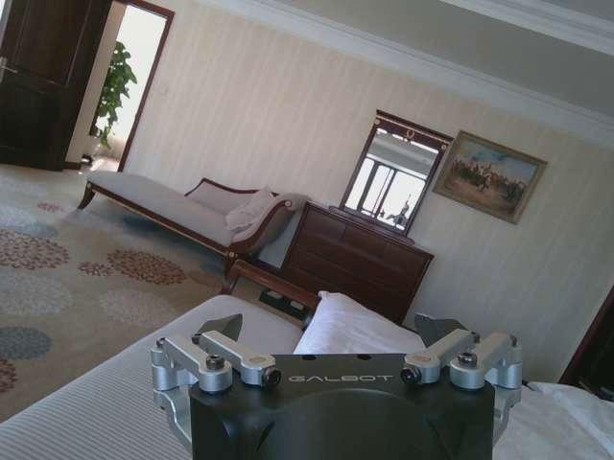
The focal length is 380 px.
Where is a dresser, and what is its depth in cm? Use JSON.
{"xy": [340, 253], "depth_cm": 326.7}
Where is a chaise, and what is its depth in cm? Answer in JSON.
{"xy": [197, 215], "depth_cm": 330.2}
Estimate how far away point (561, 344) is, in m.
3.431
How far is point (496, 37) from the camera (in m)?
2.676
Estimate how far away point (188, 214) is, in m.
3.281
